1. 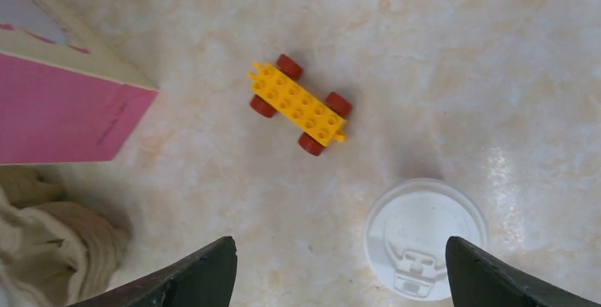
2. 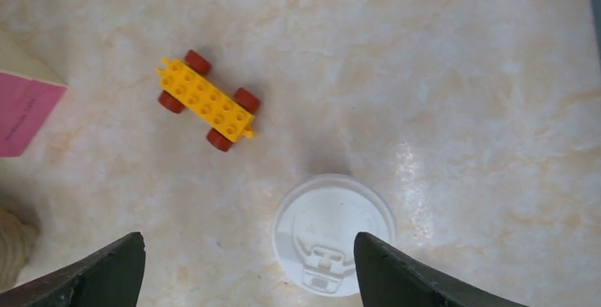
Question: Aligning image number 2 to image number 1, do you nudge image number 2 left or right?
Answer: Right.

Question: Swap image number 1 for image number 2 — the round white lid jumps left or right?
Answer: Left.

